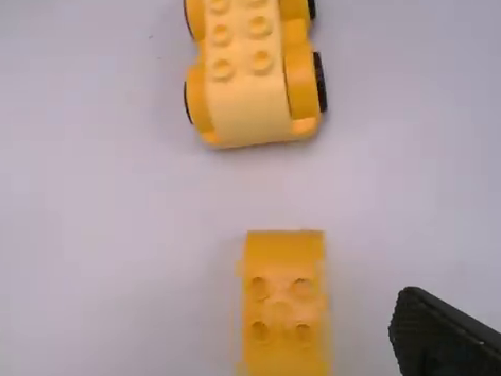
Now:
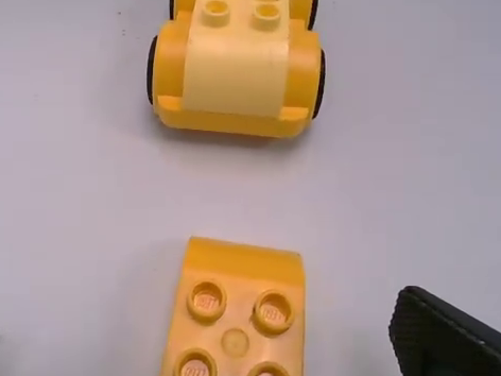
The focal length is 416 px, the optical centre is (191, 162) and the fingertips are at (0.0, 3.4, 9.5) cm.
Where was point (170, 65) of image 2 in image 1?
[201, 106]
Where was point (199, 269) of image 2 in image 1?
[253, 264]
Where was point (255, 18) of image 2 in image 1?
[252, 68]
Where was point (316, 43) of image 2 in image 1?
[309, 52]
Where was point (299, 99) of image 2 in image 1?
[305, 111]
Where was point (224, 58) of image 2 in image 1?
[237, 106]
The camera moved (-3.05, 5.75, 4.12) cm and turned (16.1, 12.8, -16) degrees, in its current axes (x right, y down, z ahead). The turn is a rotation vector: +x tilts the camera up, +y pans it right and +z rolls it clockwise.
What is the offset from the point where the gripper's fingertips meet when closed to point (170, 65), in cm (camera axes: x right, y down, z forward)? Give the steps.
Same point in image 1: (201, 106)
Lens distortion: small
With the camera's turn undone = (201, 106) rotated by (-16.1, -12.8, 16) degrees = (106, 214)
Parallax in y = 214 - 65 = 149 px
Pixels from centre = 214 - 162 = 52 px
Depth = (focal length * move down - pixels from centre * move ahead) / parallax = (416 * 5.75 - 52 * 4.12) / 149 = (2392 - 214.24) / 149 = 2177.76 / 149 = 14.6 cm
Right of the camera = (x - centre x) * depth / focal length = (170 - 191) * 14.6 / 416 = -0.7 cm
Down from the camera = (y - centre y) * depth / focal length = (65 - 162) * 14.6 / 416 = -3.4 cm
Offset = (right, down, depth) - fingertips = (-0.7, -3.4, 14.6) - (0.0, 3.4, 9.5) = (-0.7, -6.8, 5.1) cm
Between the fingers? no
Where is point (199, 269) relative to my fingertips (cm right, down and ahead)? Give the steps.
Same point in image 1: (253, 264)
Lens distortion: small
With the camera's turn undone = (253, 264) rotated by (-16.1, -12.8, 16) degrees = (110, 402)
Parallax in y = 402 - 269 = 133 px
Pixels from centre = 402 - 162 = 240 px
Depth = (focal length * move down - pixels from centre * move ahead) / parallax = (416 * 5.75 - 240 * 4.12) / 133 = (2392 - 988.8) / 133 = 1403.2 / 133 = 10.6 cm
Right of the camera = (x - centre x) * depth / focal length = (199 - 191) * 10.6 / 416 = 0.2 cm
Down from the camera = (y - centre y) * depth / focal length = (269 - 162) * 10.6 / 416 = 2.7 cm
Offset = (right, down, depth) - fingertips = (0.2, 2.7, 10.6) - (0.0, 3.4, 9.5) = (0.2, -0.7, 1.1) cm
Between the fingers? maybe
